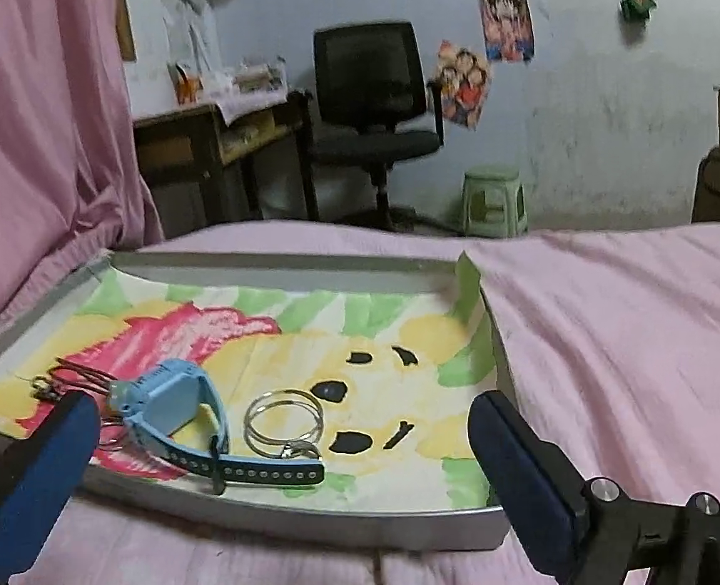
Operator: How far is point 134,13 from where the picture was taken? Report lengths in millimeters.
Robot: 1128 millimeters
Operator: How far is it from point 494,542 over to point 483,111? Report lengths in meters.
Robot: 2.045 meters
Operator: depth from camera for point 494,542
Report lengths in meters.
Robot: 0.165 meters
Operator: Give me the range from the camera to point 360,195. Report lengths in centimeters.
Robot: 210.9 centimeters
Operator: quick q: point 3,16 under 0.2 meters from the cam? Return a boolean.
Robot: false
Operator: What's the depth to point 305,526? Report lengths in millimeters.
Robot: 164 millimeters
